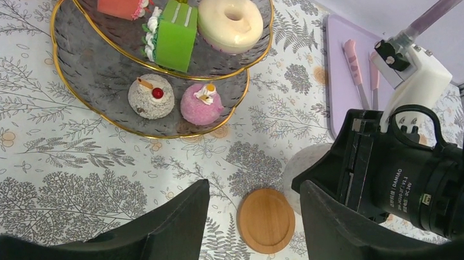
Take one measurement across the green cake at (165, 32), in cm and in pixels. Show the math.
Actual size: about 4.2 cm
Edges: (143, 27), (194, 39)
Size in the image = sqrt((194 - 143)^2 + (39 - 27)^2) = 52 px
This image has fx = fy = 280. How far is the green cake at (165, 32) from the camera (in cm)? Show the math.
Distance from the camera = focal length * actual size / size in the image = 280 * 4.2 / 52 = 22.6 cm
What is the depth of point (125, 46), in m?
0.25
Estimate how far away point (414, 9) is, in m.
0.61
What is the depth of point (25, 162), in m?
0.28
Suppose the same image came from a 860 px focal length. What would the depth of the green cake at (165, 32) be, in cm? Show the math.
Distance from the camera = focal length * actual size / size in the image = 860 * 4.2 / 52 = 69.5 cm
